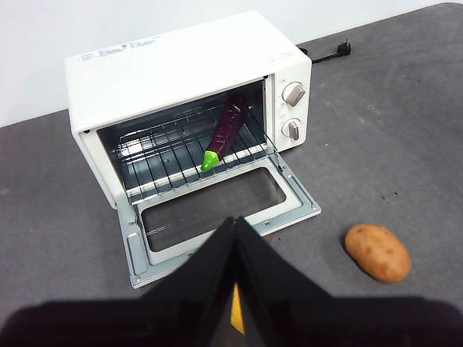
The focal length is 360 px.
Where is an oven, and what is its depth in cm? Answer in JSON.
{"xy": [147, 97], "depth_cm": 51.4}
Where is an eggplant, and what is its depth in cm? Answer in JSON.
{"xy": [234, 113], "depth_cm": 63.0}
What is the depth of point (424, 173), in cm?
63.5
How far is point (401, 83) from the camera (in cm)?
81.9
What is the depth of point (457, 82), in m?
0.802
